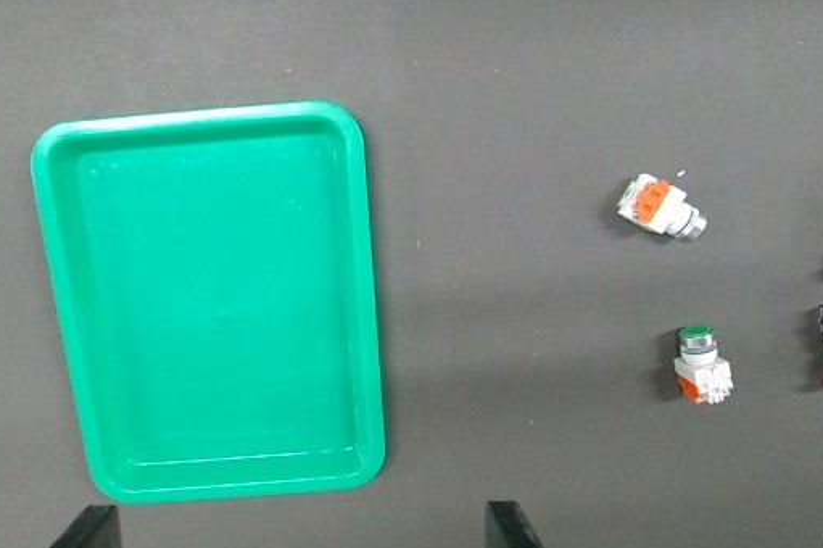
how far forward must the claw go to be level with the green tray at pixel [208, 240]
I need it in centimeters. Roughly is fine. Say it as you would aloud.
thirty-eight centimetres
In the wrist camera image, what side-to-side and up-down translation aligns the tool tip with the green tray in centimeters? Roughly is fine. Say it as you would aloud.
left: eleven centimetres, up: nine centimetres
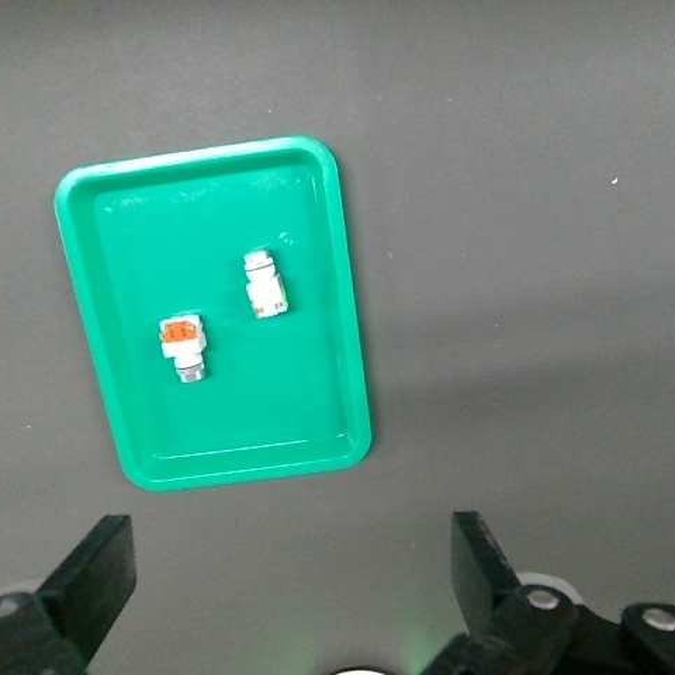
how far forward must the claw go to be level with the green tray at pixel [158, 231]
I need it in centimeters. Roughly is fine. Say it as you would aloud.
thirty-eight centimetres
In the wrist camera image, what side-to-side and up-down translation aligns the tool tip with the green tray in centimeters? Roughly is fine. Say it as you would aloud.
left: sixteen centimetres, up: fourteen centimetres
